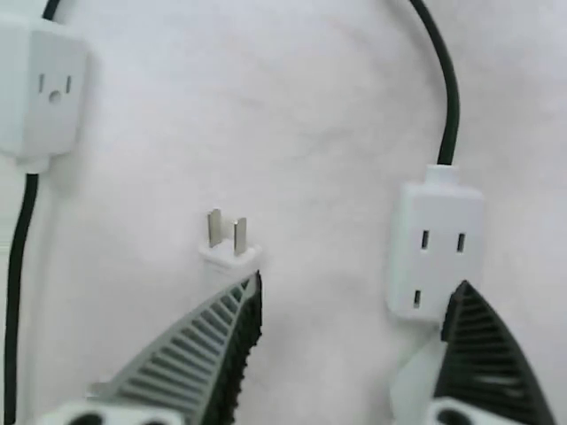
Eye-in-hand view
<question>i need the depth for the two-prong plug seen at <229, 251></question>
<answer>Around 5.9 inches.</answer>
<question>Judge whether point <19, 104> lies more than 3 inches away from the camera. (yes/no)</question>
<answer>Yes</answer>
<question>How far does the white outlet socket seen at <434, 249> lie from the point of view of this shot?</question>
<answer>The camera is 5.6 inches from the white outlet socket seen at <434, 249>.</answer>
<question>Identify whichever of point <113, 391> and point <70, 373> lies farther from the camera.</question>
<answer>Point <70, 373> is farther.</answer>
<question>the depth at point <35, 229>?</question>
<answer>Around 6.2 inches.</answer>
